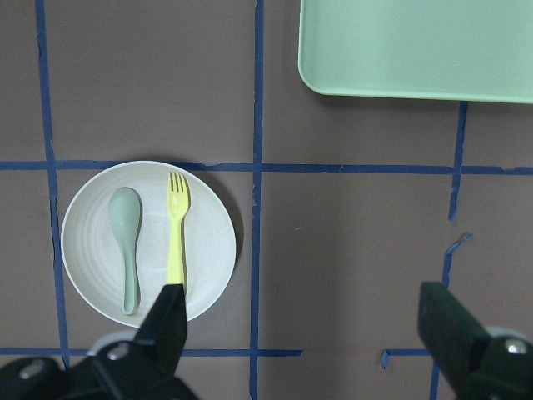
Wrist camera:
Find the depth of the plate at 89,247. Give it in millimeters. No need to be exact. Just the number.
464
right shift needed to reach the plate at 89,247? True or false?
false
How far apart are the fingertips and the grey-green spoon at 125,203? Give it in millimeters. No need to be exact. Just the number.
350
How far must I translate sideways so my jaws align with the fork at 178,202? Give it in millimeters. No need to be exact. Just the number. Count right as positive.
-129
